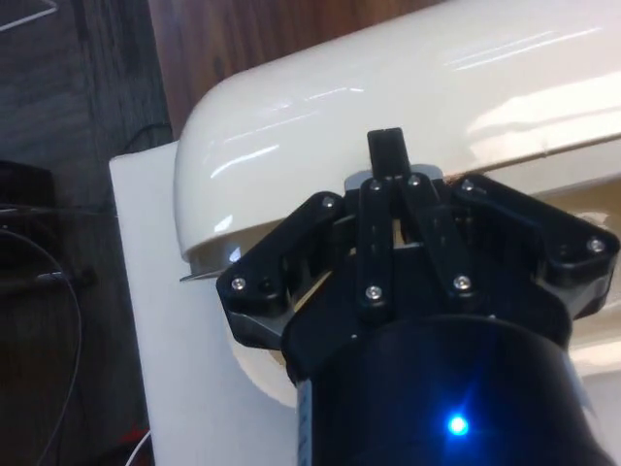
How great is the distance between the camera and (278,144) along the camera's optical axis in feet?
0.981

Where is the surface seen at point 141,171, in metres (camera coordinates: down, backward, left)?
(-0.076, -0.628, 0.181)

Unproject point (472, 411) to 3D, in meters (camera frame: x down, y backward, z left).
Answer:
(0.032, -0.114, -0.031)

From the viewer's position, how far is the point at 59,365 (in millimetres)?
1585

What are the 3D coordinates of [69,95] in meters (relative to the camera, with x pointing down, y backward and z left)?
(-0.400, -1.610, 0.657)

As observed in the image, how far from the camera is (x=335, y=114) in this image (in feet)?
0.959

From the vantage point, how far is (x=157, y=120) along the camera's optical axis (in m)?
1.528

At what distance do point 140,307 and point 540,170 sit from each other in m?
0.464

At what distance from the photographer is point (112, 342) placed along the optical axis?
59.84 inches

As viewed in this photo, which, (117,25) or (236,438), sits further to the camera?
(117,25)

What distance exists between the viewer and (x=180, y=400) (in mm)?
605

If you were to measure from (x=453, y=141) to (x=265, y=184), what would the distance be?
0.309 feet

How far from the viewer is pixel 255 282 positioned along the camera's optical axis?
170mm

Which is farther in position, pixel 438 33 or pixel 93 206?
pixel 93 206

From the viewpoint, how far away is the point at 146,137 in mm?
1536

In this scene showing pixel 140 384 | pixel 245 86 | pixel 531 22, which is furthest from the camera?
pixel 140 384

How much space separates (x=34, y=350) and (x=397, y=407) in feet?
5.570

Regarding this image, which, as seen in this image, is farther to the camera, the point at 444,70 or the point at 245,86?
the point at 245,86

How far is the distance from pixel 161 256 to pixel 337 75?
0.375 m

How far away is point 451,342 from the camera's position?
127mm

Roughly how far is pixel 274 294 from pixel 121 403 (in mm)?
1470

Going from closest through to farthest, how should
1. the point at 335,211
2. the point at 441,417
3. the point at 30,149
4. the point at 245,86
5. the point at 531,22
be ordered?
the point at 441,417
the point at 335,211
the point at 531,22
the point at 245,86
the point at 30,149

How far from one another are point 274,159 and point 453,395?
0.202 m
